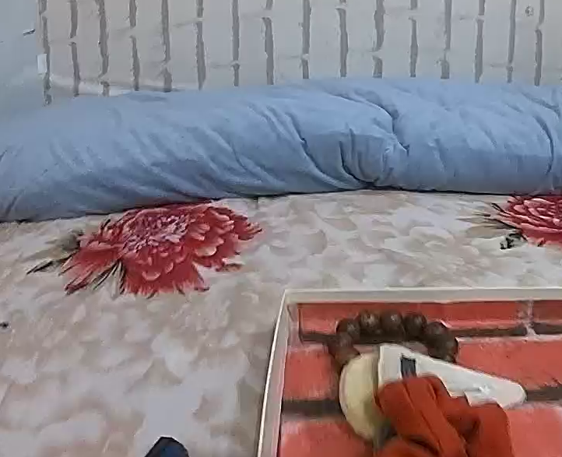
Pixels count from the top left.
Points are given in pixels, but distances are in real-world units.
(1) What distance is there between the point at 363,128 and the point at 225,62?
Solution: About 51.9 centimetres.
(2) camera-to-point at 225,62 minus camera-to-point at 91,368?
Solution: About 71.7 centimetres.
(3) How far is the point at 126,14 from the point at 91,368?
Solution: About 94.8 centimetres.
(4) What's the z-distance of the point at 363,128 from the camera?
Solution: About 70.0 centimetres.
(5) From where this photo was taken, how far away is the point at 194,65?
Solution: About 108.5 centimetres.
